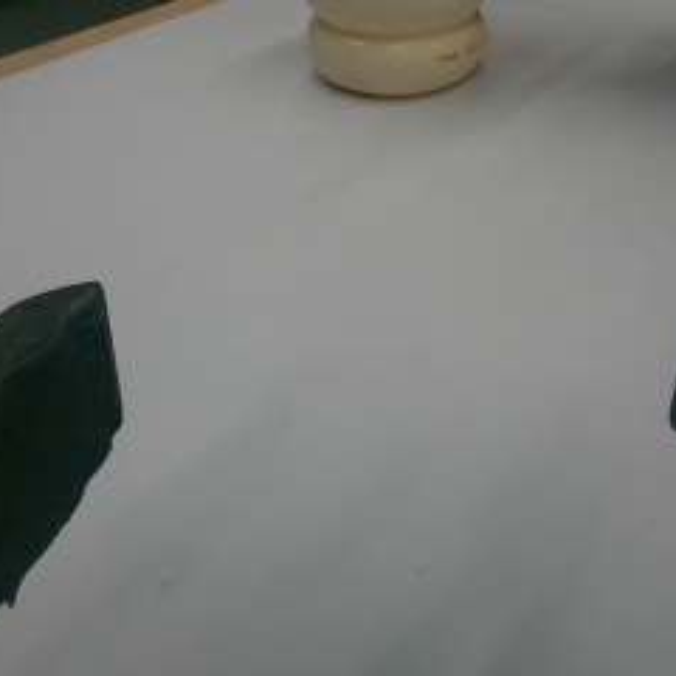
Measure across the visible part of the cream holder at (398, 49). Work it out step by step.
Real size ≈ 9.7 cm
Edges: (311, 49), (485, 49)
Size in pixels = 485 − 311 = 174 px
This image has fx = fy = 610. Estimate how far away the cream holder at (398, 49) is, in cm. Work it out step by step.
Depth = focal length × real size / size in pixels = 610 × 9.7 / 174 = 34.0 cm
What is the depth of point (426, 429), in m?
0.183
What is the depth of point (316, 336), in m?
0.213
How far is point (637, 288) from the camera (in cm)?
22.3
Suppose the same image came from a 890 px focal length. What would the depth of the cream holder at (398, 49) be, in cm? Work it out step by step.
Depth = focal length × real size / size in pixels = 890 × 9.7 / 174 = 49.6 cm
